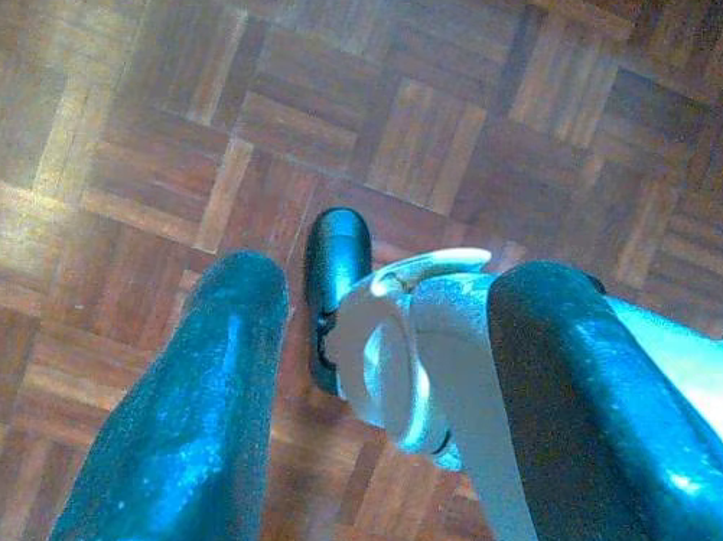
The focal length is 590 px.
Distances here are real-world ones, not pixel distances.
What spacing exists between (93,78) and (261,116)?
17.7 cm

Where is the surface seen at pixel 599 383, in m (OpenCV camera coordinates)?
(0.027, 0.013, 0.067)

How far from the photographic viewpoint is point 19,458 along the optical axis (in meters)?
0.636

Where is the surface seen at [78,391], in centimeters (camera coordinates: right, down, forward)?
(-31.2, 13.3, 63.4)

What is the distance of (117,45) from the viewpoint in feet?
1.932

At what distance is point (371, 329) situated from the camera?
33.1 cm

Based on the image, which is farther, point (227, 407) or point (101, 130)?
point (101, 130)

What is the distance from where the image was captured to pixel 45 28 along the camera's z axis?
22.75 inches

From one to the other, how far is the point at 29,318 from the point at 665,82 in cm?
76.3

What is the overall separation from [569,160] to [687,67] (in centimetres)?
17.8

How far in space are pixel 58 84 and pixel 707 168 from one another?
29.10 inches

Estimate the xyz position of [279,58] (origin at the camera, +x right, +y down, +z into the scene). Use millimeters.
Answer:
(-89, -226, 612)

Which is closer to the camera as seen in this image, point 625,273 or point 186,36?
point 186,36

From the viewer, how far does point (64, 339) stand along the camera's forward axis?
2.048 feet

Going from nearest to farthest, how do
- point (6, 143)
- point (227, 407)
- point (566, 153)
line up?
point (227, 407)
point (6, 143)
point (566, 153)

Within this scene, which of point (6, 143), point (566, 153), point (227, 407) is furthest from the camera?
point (566, 153)

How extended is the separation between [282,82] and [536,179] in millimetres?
306

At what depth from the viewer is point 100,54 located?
0.588m

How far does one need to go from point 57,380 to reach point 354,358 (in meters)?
0.428

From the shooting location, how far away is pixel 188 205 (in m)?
0.620

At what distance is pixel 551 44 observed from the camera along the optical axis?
2.139 ft

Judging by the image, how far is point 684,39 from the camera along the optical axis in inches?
26.55
